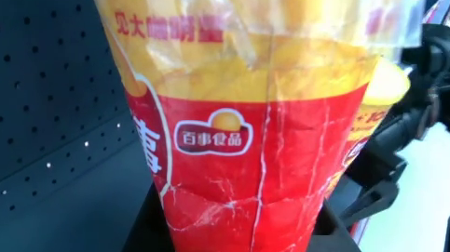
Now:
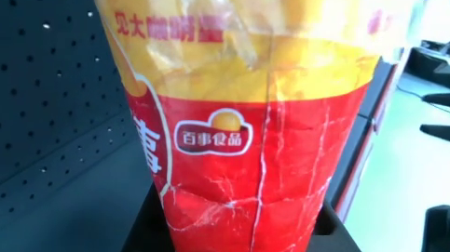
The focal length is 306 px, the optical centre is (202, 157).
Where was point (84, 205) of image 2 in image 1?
[89, 205]
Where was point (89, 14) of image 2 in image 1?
hidden
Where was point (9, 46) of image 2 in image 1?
[12, 34]
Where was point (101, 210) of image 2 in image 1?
[107, 211]
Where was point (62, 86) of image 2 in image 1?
[69, 79]
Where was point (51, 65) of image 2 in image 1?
[57, 57]
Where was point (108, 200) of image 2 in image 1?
[115, 200]
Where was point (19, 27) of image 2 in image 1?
[23, 14]
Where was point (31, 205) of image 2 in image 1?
[34, 204]
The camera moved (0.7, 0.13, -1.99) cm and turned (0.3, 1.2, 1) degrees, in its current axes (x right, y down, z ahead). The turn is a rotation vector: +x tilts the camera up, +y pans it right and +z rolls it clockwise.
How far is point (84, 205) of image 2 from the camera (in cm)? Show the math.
Same point in image 1: (89, 205)
Lens distortion: small
Corrected for the turn = (89, 205) rotated by (-0.3, -1.2, -1) degrees = (82, 209)
Shift in y = 209 - 205 = 4 px, too small to triangulate
Estimated depth ≈ 35.4 cm
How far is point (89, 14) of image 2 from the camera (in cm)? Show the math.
Same point in image 1: hidden, so can't triangulate
Estimated depth ≈ 31.1 cm
